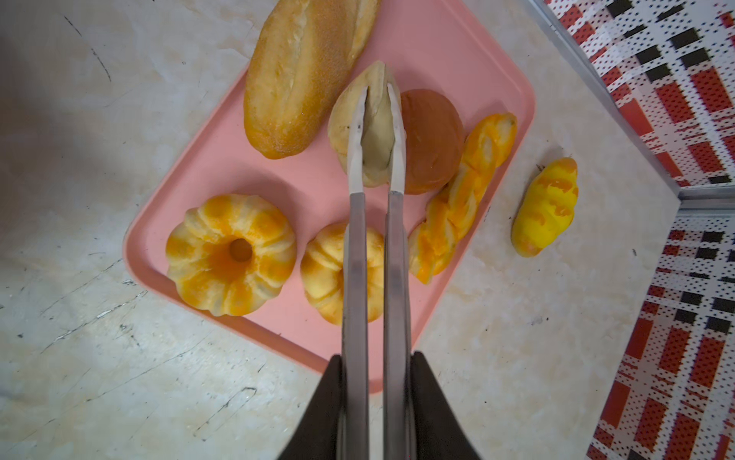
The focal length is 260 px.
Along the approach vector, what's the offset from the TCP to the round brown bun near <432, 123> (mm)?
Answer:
I'd say 181 mm.
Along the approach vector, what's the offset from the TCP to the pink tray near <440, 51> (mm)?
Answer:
I'd say 268 mm.
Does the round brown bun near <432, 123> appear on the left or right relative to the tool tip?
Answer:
I'm going with right.
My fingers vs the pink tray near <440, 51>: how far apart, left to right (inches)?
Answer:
About 3.1 in right.
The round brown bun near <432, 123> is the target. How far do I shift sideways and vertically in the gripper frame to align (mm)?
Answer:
It's 56 mm right and 59 mm up.
